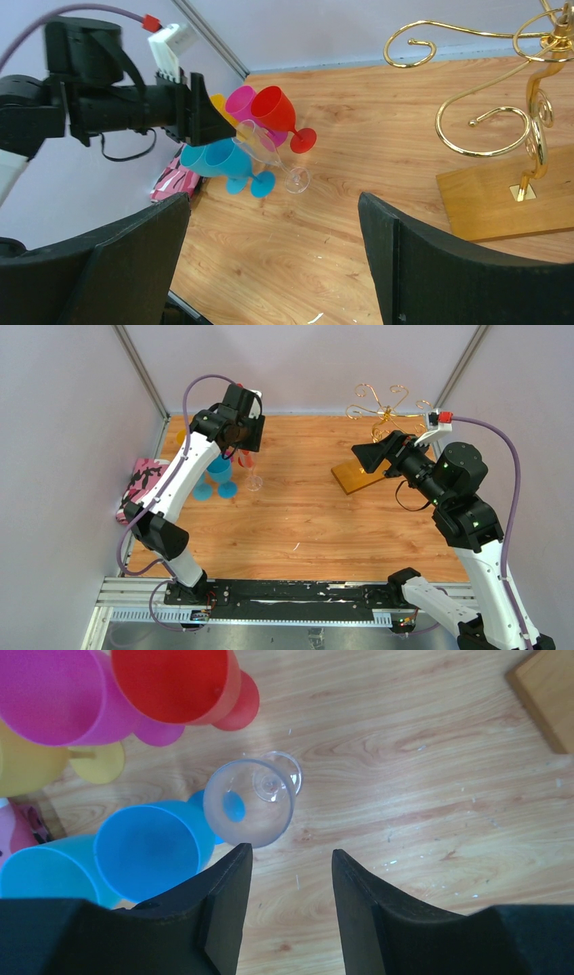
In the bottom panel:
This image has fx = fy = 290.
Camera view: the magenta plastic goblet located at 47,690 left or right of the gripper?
Left.

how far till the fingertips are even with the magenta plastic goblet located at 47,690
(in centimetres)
12.7 cm.

